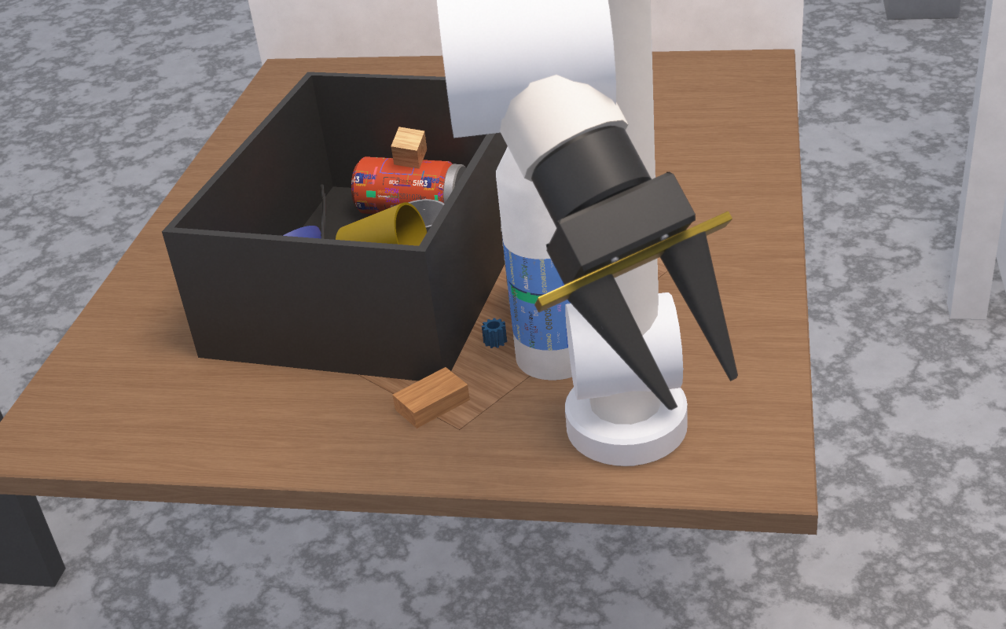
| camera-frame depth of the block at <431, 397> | 1.3 m |
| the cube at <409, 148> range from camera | 1.6 m |
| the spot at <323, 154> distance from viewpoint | 1.7 m |
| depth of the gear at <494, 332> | 1.4 m |
